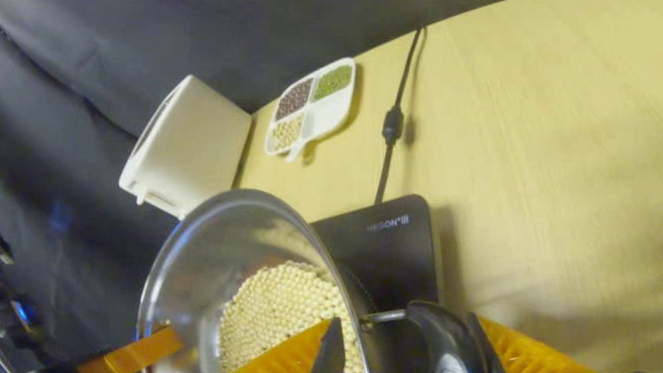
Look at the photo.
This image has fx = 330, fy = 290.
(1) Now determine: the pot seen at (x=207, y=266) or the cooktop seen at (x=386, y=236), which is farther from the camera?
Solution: For the pot seen at (x=207, y=266) versus the cooktop seen at (x=386, y=236), the deeper object is the pot.
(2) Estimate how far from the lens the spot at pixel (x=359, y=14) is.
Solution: From the viewpoint of this photo, the spot at pixel (x=359, y=14) is 40.0 centimeters away.
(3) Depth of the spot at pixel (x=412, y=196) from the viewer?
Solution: The image puts the spot at pixel (x=412, y=196) at a depth of 21.9 centimeters.
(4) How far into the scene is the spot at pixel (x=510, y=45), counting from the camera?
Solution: As far as I can tell, the spot at pixel (x=510, y=45) is 29.7 centimeters from the camera.
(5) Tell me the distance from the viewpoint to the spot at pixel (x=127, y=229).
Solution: The spot at pixel (x=127, y=229) sits 65.5 centimeters from the camera.
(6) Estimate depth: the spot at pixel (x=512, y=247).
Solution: The depth of the spot at pixel (x=512, y=247) is 20.3 centimeters.
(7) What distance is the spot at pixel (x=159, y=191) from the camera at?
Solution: The depth of the spot at pixel (x=159, y=191) is 40.9 centimeters.
